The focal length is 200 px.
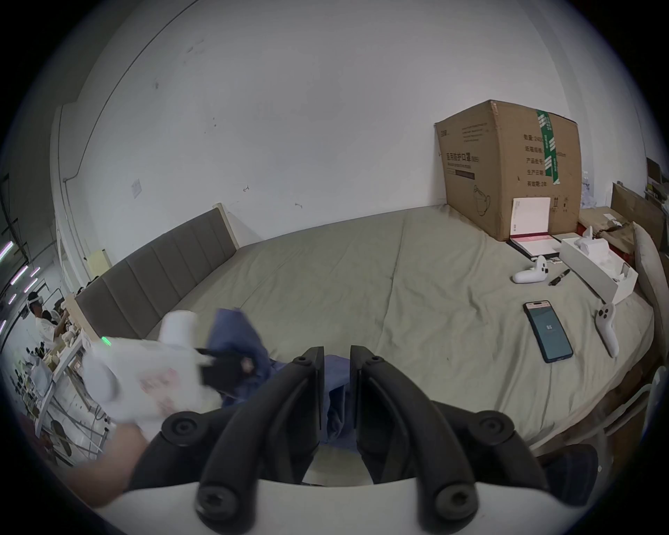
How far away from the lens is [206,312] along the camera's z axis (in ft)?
2.149

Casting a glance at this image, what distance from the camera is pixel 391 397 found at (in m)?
0.063

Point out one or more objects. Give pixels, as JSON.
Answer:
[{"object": "phone", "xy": [547, 331]}]

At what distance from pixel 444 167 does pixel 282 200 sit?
1021mm

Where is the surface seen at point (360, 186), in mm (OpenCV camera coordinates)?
(152, -483, 1099)

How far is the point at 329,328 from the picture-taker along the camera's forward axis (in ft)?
1.438

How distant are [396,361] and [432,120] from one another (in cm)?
121.9

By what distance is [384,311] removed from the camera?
0.440m

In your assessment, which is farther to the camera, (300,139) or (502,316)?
(300,139)

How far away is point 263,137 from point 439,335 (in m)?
1.327

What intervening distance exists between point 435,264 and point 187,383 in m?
0.605

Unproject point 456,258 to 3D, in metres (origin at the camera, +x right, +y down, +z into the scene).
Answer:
(0.377, -0.030, 0.537)

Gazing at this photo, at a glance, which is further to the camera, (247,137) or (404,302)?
(247,137)

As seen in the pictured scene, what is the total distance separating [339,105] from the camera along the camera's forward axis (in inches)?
34.37

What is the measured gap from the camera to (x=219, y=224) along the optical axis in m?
1.231

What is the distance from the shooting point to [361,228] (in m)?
0.990

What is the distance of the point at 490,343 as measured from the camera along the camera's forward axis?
0.276 meters

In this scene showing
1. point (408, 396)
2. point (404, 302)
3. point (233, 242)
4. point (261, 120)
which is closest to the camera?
point (408, 396)
